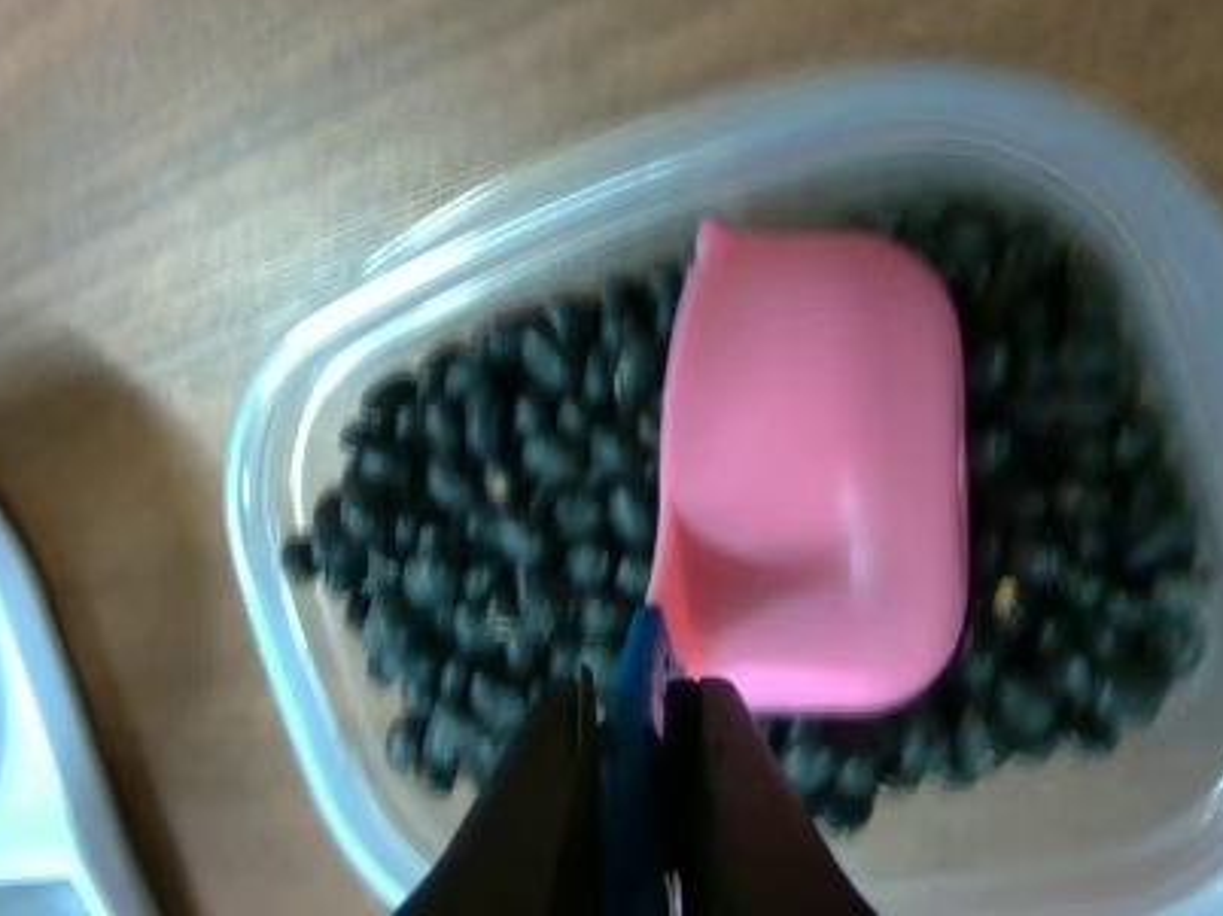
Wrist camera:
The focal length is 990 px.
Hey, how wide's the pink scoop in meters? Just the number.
0.040
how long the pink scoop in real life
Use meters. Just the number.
0.065
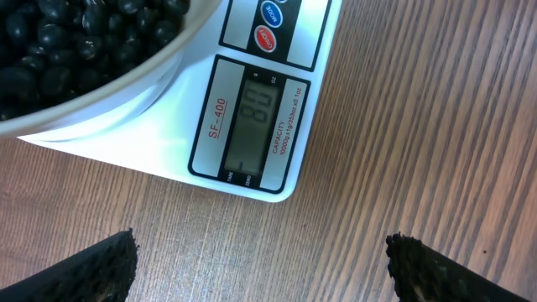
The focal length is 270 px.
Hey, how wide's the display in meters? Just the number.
0.021
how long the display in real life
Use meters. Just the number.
0.051
